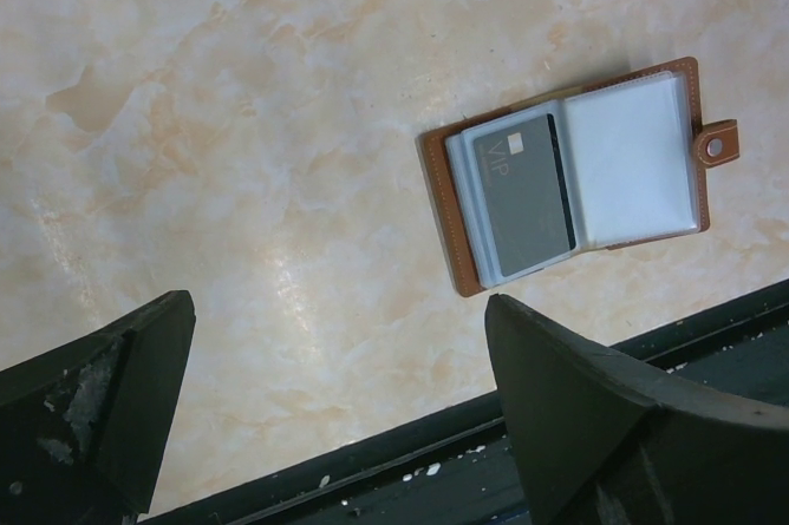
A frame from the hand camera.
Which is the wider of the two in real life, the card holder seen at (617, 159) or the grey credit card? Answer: card holder
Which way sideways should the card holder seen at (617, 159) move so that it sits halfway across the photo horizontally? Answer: left
